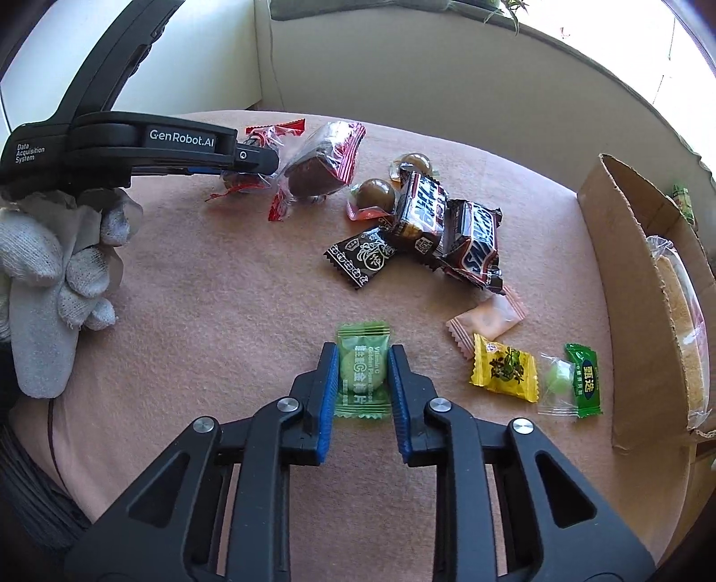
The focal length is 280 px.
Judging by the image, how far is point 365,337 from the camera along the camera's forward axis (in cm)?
12.2

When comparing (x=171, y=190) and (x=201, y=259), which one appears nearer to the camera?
(x=201, y=259)

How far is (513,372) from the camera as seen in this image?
111 mm

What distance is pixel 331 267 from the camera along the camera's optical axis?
0.501 ft

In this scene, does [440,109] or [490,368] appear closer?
[490,368]

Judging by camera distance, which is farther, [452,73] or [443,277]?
[452,73]

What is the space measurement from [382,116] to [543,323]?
0.63 m

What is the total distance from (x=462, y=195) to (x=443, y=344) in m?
0.12

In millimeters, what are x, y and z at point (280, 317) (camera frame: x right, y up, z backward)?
(-40, -18, -134)

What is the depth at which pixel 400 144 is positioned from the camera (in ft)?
0.76

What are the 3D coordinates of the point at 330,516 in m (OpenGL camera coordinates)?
(-0.012, -0.094, -0.081)

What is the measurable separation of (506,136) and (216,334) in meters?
0.68

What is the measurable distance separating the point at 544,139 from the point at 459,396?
0.66m

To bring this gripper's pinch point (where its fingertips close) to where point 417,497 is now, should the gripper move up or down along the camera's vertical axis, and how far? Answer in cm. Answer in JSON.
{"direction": "down", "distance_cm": 5.2}

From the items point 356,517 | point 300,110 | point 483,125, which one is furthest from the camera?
point 300,110

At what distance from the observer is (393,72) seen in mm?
488

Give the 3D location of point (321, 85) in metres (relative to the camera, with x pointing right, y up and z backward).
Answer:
(-0.096, 0.490, -0.558)

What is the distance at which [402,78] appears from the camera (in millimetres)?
494

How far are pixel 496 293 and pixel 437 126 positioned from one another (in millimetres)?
585

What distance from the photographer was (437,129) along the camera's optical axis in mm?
572

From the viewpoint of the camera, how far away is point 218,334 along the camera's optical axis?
12.5 centimetres

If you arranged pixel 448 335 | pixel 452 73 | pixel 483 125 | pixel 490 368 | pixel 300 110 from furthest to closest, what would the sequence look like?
pixel 300 110, pixel 483 125, pixel 452 73, pixel 448 335, pixel 490 368

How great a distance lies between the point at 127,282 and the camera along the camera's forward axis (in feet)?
0.45

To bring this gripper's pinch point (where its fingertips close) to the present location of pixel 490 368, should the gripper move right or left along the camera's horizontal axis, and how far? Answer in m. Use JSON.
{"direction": "right", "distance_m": 0.058}

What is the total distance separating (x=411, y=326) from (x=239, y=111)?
33.4cm

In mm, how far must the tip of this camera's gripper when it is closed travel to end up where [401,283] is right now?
46

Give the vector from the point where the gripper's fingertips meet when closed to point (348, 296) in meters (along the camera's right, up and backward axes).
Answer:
(-0.007, 0.029, -0.014)
